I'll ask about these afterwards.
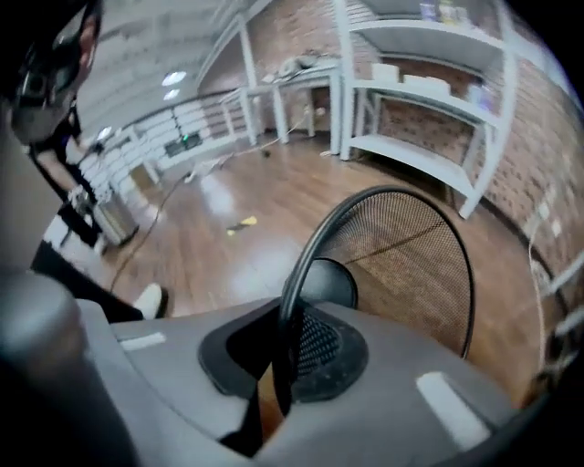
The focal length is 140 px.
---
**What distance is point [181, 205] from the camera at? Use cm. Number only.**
79.7

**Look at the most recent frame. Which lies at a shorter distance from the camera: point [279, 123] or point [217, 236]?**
point [217, 236]

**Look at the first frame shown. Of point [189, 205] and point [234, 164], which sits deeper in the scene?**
point [234, 164]

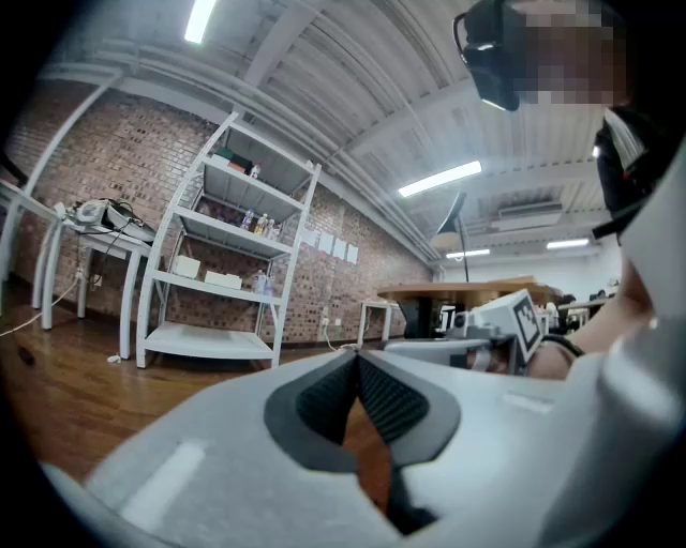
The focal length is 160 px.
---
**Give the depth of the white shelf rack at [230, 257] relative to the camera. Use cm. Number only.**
138.5

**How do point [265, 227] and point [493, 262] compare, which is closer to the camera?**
point [265, 227]

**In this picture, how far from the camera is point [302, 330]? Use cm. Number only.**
185.8

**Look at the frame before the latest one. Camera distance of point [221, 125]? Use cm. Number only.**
202.1

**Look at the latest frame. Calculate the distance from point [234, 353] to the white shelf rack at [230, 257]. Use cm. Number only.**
93.2

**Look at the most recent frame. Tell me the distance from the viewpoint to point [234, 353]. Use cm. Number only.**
89.0

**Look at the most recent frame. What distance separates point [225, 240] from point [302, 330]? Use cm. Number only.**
129.2

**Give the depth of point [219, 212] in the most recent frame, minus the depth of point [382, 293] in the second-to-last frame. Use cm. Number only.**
95.5

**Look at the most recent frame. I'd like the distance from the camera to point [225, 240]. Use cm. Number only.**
123.1

